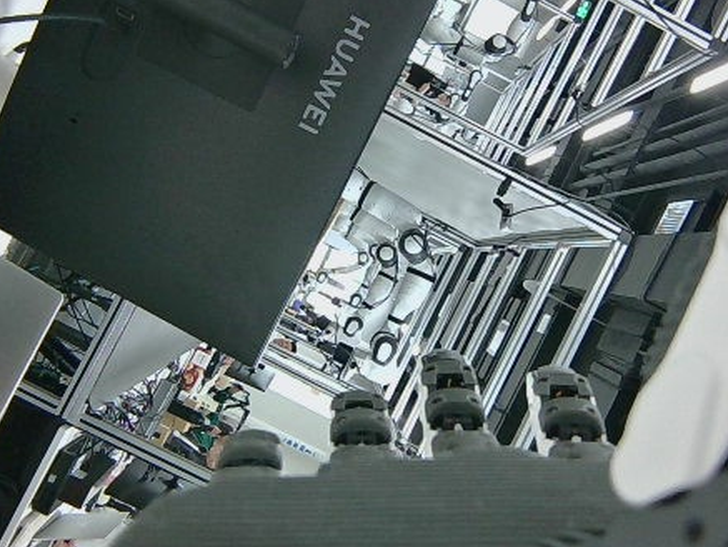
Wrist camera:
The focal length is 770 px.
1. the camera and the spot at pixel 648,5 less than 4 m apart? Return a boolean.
true
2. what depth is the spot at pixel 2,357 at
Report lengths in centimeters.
79.4 cm
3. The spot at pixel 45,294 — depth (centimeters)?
78.5 cm
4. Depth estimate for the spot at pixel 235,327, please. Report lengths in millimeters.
701 mm
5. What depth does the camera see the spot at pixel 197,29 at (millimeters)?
670 mm
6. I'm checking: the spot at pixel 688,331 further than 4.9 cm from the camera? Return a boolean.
true
